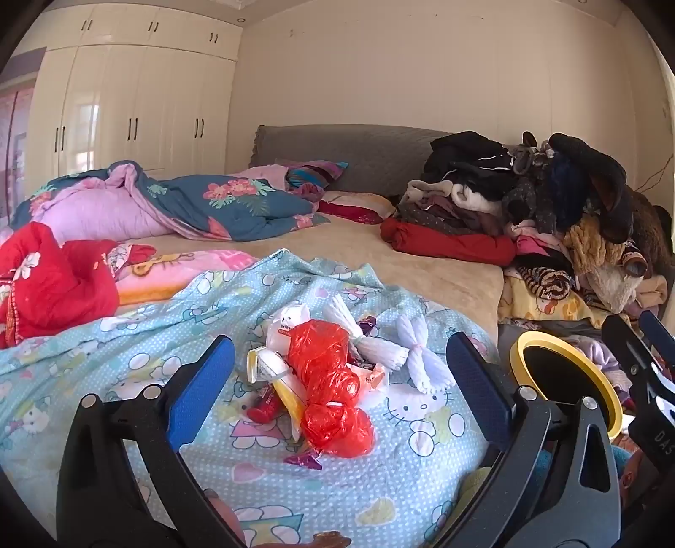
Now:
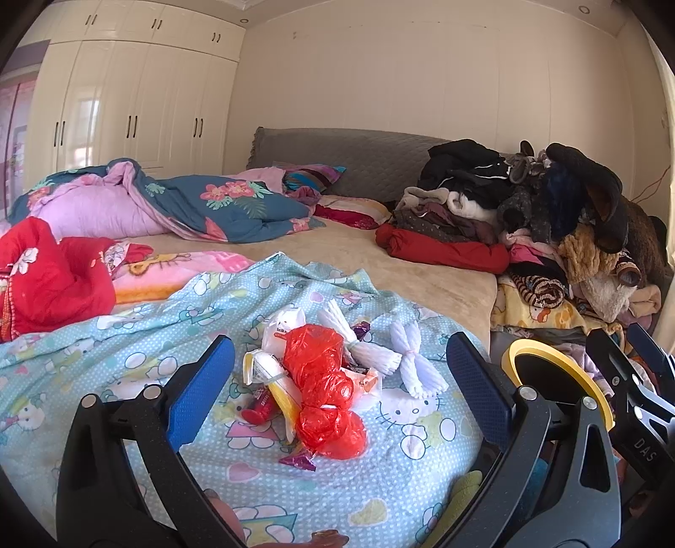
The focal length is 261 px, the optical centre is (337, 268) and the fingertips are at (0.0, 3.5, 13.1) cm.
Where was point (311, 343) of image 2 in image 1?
[315, 339]
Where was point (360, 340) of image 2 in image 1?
[366, 335]
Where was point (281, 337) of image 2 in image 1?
[285, 334]
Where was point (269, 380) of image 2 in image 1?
[273, 378]
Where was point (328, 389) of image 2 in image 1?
[333, 386]
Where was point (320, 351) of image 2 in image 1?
[325, 347]
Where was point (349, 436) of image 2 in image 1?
[356, 434]
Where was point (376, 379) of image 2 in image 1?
[383, 375]
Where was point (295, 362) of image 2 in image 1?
[299, 359]
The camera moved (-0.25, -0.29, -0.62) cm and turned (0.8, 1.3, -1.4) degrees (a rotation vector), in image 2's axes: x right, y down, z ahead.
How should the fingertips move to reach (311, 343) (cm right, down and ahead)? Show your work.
In image 1: (315, 339)
Lens distortion: small
With the camera's turn undone = (315, 339) rotated by (-0.8, -1.3, 1.4) degrees = (307, 342)
Disparity in x = 307 − 311 = -4 px, too small to triangulate
Depth ≈ 26.5 cm
Right of the camera ≈ -2.7 cm
Down from the camera ≈ 7.9 cm
Offset = (right, down, depth) − fingertips = (-2.7, 7.9, 26.5) − (0.0, 3.5, 13.1) = (-2.7, 4.4, 13.4) cm
If I closed now, would that point be between the fingertips? no
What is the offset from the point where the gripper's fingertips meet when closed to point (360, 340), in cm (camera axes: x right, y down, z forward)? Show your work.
In image 1: (366, 335)
Lens distortion: small
With the camera's turn undone = (366, 335) rotated by (-0.8, -1.3, 1.4) degrees = (358, 339)
Disparity in x = 358 − 360 = -2 px, too small to triangulate
Depth ≈ 38.5 cm
Right of the camera ≈ 3.6 cm
Down from the camera ≈ 11.0 cm
Offset = (right, down, depth) − fingertips = (3.6, 11.0, 38.5) − (0.0, 3.5, 13.1) = (3.6, 7.5, 25.4) cm
If I closed now, would that point be between the fingertips? no
